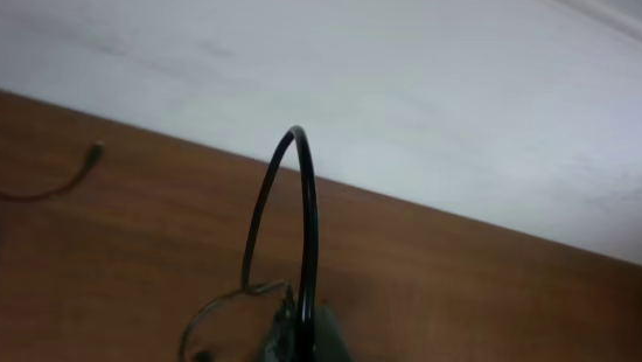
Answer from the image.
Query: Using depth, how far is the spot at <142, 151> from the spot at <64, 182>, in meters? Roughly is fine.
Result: About 0.10 meters.
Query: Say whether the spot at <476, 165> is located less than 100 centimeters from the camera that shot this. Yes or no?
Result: yes
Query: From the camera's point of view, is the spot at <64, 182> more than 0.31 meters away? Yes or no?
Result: yes
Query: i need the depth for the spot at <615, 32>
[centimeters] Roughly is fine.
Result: 40 centimeters from the camera.
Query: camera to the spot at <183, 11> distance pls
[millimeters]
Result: The depth is 395 millimeters.
